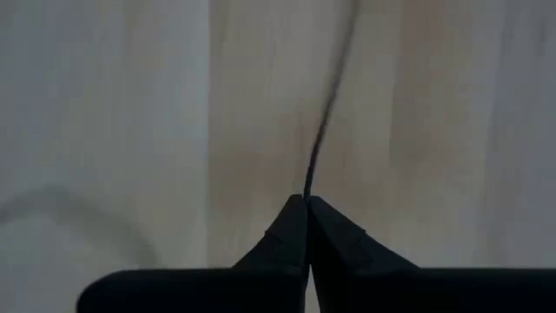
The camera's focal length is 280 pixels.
Question: Distance between the spot at pixel (214, 139) and the spot at pixel (245, 184) please
[A] 1.4 centimeters [B] 0.7 centimeters [C] 5.1 centimeters [D] 2.6 centimeters
Answer: [D]

Question: For the log: distance between the spot at pixel (16, 299) and the spot at pixel (415, 27)?
[A] 7.7 centimeters [B] 24.7 centimeters [C] 44.3 centimeters [D] 13.8 centimeters
Answer: [B]

Question: The spot at pixel (381, 41) to the spot at pixel (514, 129), how far?
[A] 6.9 centimeters [B] 4.6 centimeters
Answer: [A]

Question: Pick the farther one: the spot at pixel (16, 299) or the spot at pixel (514, 129).
[A] the spot at pixel (514, 129) [B] the spot at pixel (16, 299)
Answer: [B]

